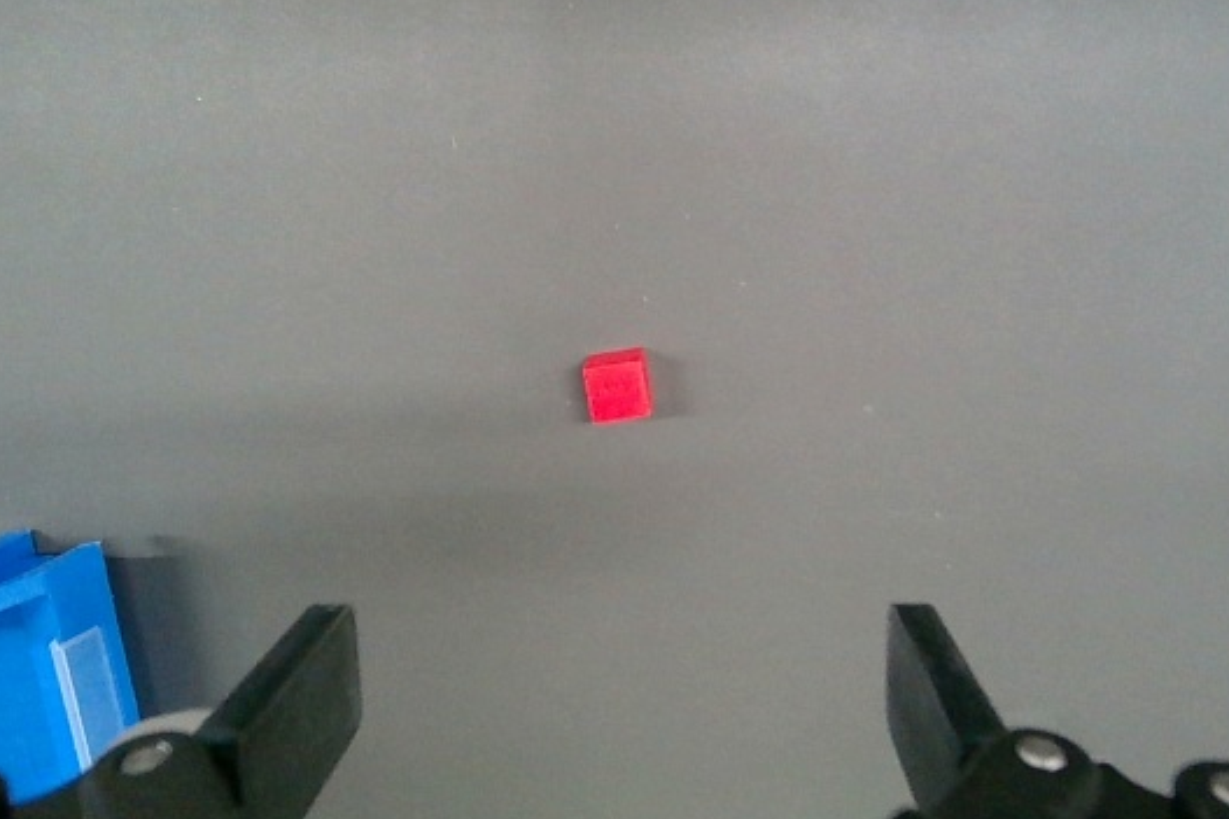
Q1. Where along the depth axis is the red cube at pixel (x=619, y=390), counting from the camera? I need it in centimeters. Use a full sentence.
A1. In this image, the depth of the red cube at pixel (x=619, y=390) is roughly 54.2 cm.

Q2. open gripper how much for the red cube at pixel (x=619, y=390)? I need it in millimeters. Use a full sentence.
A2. The physical width of the red cube at pixel (x=619, y=390) comes out to 39 mm.

